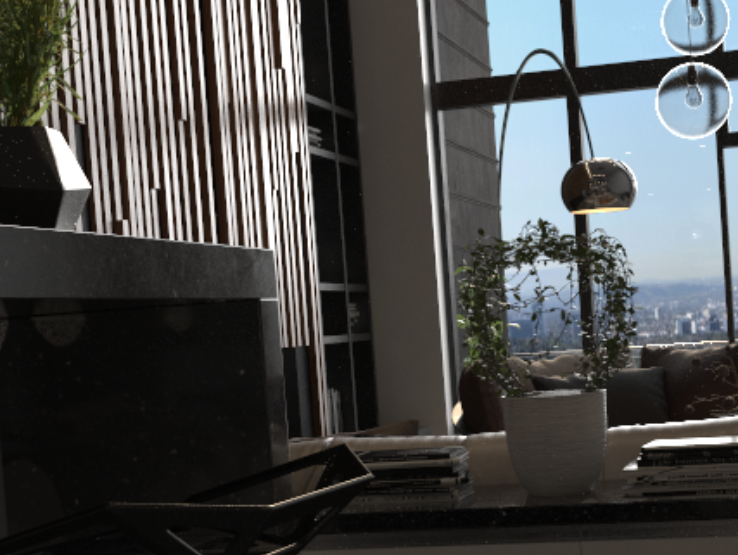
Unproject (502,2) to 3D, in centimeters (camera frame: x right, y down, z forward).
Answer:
(81, -164, 923)

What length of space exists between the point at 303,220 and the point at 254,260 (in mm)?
6123

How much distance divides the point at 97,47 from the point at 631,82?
13.6 feet

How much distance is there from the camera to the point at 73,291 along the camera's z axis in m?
1.13

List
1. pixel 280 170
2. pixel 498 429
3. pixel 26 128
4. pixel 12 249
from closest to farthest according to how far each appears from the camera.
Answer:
pixel 12 249 < pixel 26 128 < pixel 498 429 < pixel 280 170

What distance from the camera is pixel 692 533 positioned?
2.84 metres

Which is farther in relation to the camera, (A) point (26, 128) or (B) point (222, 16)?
(B) point (222, 16)

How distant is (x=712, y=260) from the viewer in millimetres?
8840

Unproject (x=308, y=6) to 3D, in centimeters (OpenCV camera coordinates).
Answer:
(-34, -153, 878)

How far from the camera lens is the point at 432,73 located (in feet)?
30.3

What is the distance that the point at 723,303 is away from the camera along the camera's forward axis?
882 cm

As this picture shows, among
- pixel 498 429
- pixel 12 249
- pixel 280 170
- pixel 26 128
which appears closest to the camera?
pixel 12 249

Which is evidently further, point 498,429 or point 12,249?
point 498,429

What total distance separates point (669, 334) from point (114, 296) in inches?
314

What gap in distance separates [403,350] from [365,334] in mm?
260

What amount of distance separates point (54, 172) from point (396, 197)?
774 cm

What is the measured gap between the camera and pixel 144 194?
5.83m

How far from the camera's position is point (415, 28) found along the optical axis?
910 centimetres

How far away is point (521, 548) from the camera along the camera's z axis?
292 centimetres

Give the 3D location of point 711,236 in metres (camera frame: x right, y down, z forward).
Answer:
(2.01, -0.24, 8.84)

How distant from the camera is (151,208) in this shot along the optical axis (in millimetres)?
5905

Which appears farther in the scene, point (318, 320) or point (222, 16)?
point (318, 320)

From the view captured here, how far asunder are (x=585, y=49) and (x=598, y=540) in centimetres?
653
